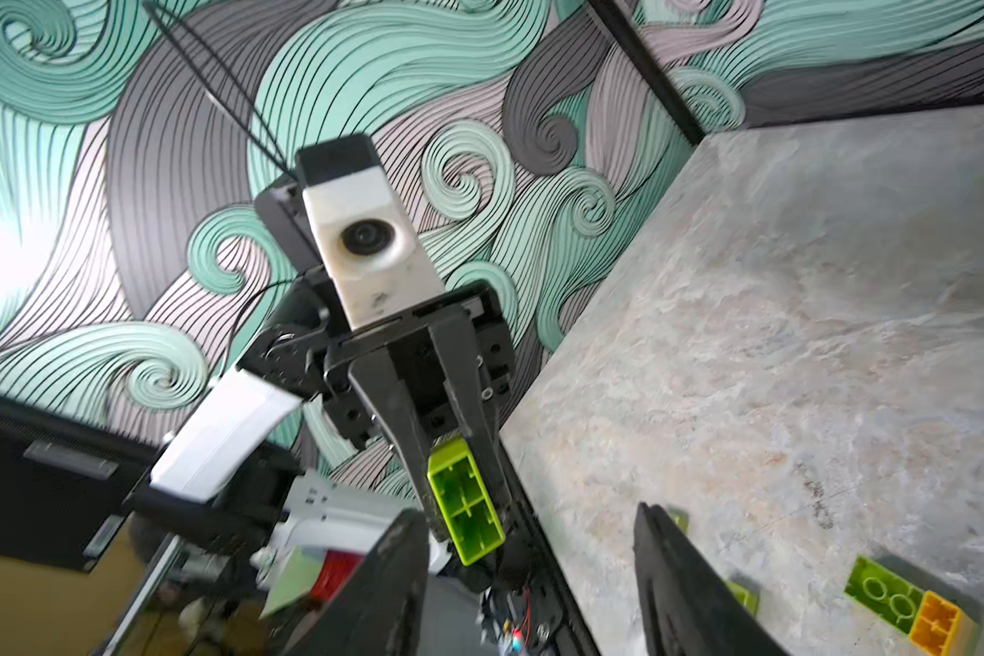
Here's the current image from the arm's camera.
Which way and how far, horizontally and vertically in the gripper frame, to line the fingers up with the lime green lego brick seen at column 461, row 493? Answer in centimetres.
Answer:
To center the lime green lego brick seen at column 461, row 493 on the tool axis, the gripper moves 2.4 centimetres left and 3.7 centimetres down.
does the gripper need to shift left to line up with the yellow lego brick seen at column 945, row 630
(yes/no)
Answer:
No
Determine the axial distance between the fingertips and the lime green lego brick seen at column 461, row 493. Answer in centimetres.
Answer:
The forward distance from the fingertips along the gripper's pointing direction to the lime green lego brick seen at column 461, row 493 is 3.9 centimetres.
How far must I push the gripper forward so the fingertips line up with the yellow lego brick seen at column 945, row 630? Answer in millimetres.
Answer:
The axial distance from the jaws to the yellow lego brick seen at column 945, row 630 is 75 millimetres.
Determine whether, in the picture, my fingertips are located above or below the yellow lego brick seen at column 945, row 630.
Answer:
In the picture, the fingertips are above the yellow lego brick seen at column 945, row 630.
